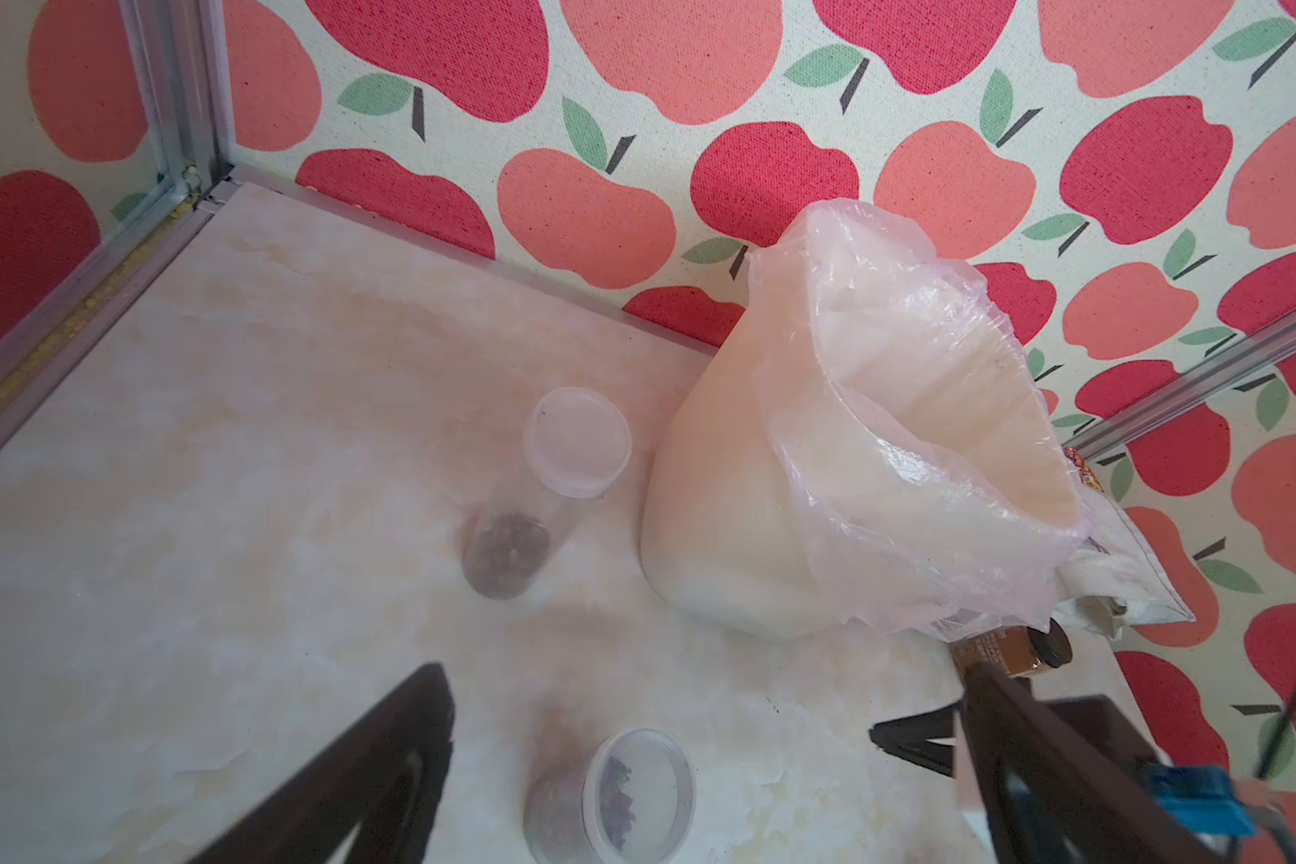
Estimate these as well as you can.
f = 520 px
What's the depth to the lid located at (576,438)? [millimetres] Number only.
269

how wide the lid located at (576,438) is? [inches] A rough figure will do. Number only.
2

